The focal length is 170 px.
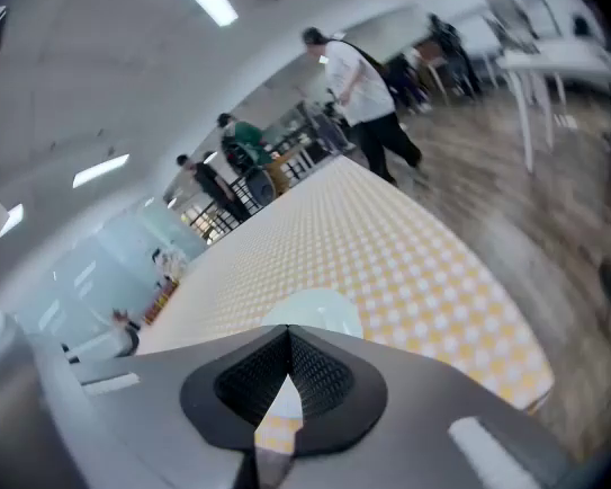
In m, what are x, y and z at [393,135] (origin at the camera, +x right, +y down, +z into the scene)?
(0.873, -1.038, 1.395)

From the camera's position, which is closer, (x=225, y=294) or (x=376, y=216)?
(x=376, y=216)

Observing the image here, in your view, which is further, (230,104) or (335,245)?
(230,104)

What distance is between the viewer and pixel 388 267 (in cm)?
21.4

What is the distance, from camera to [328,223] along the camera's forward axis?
379 mm

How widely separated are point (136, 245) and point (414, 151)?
4955 millimetres

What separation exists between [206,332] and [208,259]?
0.559 m

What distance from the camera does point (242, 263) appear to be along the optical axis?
1.632 ft

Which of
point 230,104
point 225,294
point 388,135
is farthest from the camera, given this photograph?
point 230,104

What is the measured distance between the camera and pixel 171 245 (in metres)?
3.374

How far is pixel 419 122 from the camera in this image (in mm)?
2209

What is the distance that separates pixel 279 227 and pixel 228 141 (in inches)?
69.04

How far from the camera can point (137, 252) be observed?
258.7 cm

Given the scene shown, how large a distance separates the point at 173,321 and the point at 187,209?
4.940 metres

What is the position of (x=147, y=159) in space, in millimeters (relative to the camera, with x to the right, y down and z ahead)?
(-3805, -2084, 2844)

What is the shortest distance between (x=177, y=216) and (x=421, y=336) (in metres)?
5.195

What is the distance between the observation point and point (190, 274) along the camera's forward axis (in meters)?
0.824

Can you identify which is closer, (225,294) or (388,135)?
(225,294)

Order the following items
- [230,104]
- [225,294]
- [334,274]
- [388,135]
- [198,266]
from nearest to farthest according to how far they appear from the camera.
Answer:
[334,274] < [225,294] < [198,266] < [388,135] < [230,104]

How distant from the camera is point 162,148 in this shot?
2771 mm

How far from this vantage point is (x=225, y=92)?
2.343 metres

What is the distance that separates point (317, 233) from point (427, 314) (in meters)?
0.265

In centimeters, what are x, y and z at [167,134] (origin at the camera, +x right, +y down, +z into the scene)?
(-300.1, -243.5, 260.3)
